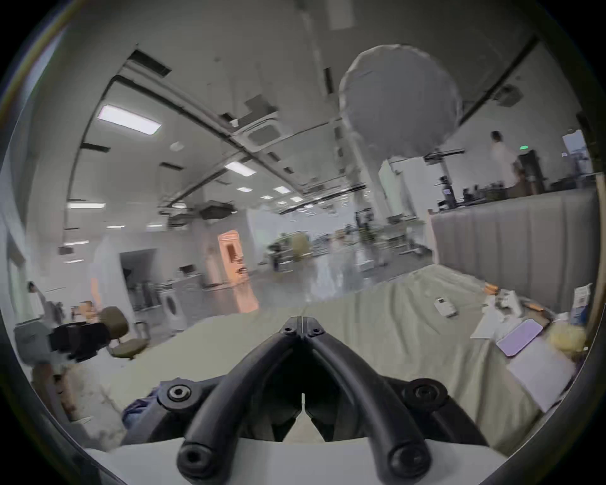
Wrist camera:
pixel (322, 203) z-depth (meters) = 5.1
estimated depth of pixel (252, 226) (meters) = 5.4
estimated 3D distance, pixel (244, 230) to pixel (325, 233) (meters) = 2.5
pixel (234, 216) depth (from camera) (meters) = 5.5
